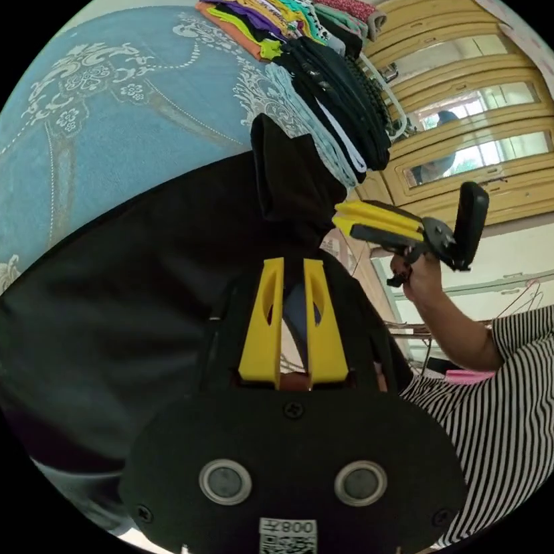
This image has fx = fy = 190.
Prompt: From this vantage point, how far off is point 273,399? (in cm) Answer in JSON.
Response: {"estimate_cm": 5}

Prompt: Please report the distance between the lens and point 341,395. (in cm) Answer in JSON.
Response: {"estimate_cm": 5}

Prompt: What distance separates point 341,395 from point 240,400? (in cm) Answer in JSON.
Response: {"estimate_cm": 3}

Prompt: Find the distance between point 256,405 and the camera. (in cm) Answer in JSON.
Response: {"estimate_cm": 5}

